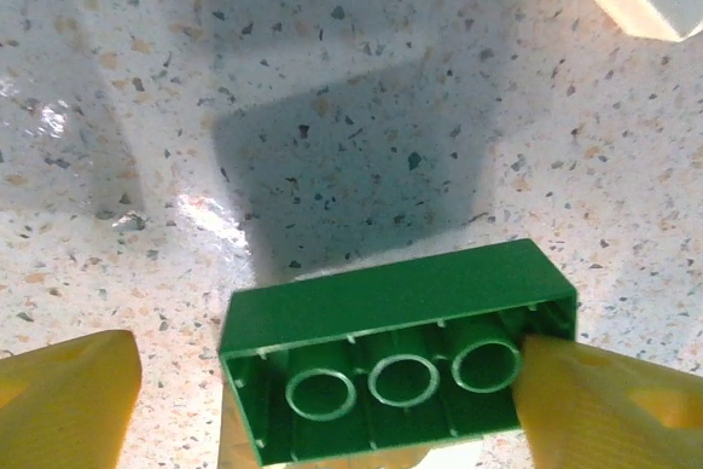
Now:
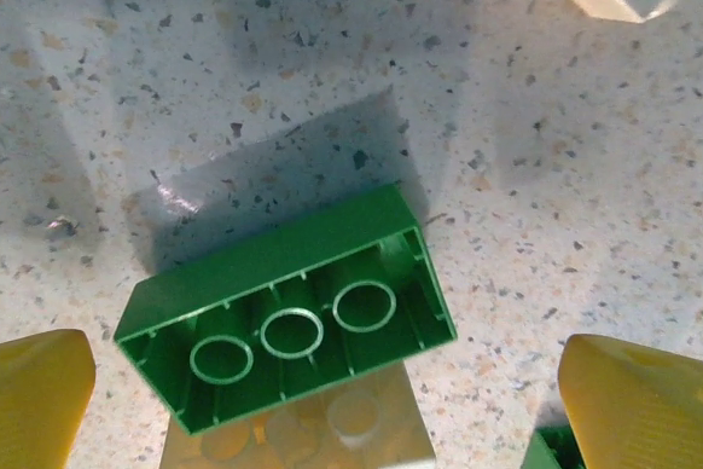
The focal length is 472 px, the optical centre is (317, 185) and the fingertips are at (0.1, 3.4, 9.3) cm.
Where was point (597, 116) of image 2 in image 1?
[628, 124]
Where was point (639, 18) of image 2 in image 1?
[677, 38]
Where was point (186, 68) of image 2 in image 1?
[262, 73]
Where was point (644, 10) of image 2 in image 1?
[683, 31]
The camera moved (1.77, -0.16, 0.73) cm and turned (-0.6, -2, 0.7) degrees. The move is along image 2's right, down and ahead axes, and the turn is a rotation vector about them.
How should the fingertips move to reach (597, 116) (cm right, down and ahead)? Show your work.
Same point in image 1: (628, 124)
Lens distortion: small
With the camera's turn undone = (628, 124) rotated by (0.6, 2, -0.7) degrees = (652, 113)
Shift in x = 652 - 597 = 55 px
Pixels from centre = 652 - 317 = 335 px
Depth = (focal length * move right - pixels from centre * move ahead) / shift = (472 * 1.77 - 335 * 0.73) / 55 = (835.44 - 244.55) / 55 = 590.89 / 55 = 10.7 cm
Right of the camera = (x - centre x) * depth / focal length = (597 - 317) * 10.7 / 472 = 6.3 cm
Down from the camera = (y - centre y) * depth / focal length = (116 - 185) * 10.7 / 472 = -1.6 cm
Offset = (right, down, depth) - fingertips = (6.3, -1.6, 10.7) - (0.1, 3.4, 9.3) = (6.2, -5.0, 1.4) cm
Between the fingers? no
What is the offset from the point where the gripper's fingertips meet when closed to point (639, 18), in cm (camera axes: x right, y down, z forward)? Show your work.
Same point in image 1: (677, 38)
Lens distortion: small
With the camera's turn undone = (677, 38) rotated by (0.6, 2, -0.7) degrees = (703, 24)
Shift in x = 703 - 639 = 64 px
Pixels from centre = 703 - 317 = 386 px
Depth = (focal length * move right - pixels from centre * move ahead) / shift = (472 * 1.77 - 386 * 0.73) / 64 = (835.44 - 281.78) / 64 = 553.66 / 64 = 8.7 cm
Right of the camera = (x - centre x) * depth / focal length = (639 - 317) * 8.7 / 472 = 5.9 cm
Down from the camera = (y - centre y) * depth / focal length = (18 - 185) * 8.7 / 472 = -3.1 cm
Offset = (right, down, depth) - fingertips = (5.9, -3.1, 8.7) - (0.1, 3.4, 9.3) = (5.8, -6.5, -0.6) cm
Between the fingers? no
